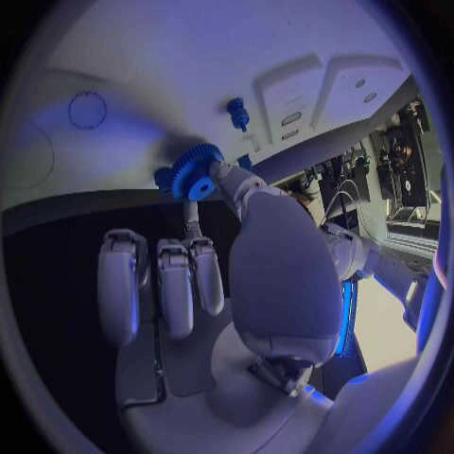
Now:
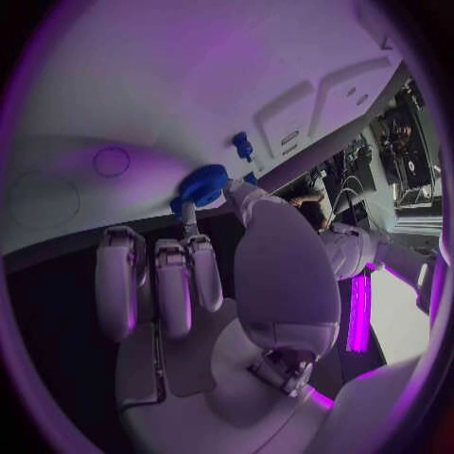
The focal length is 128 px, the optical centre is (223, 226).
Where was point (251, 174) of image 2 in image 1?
[246, 156]
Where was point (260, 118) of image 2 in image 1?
[260, 85]
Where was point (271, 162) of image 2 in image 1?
[269, 146]
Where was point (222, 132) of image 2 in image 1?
[215, 93]
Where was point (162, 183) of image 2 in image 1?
[144, 147]
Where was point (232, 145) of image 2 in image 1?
[225, 111]
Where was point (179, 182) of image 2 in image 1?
[162, 147]
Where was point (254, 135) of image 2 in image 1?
[253, 105]
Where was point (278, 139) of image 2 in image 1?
[278, 118]
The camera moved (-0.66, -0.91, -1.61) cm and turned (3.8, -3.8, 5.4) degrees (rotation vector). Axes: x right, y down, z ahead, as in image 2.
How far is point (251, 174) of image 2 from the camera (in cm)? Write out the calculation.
In image 1: (246, 156)
Lens distortion: too large to triangulate
Depth by eye ≈ 20.4 cm
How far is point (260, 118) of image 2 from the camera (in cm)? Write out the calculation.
In image 1: (260, 85)
Lens distortion: too large to triangulate
Depth by eye ≈ 9.0 cm
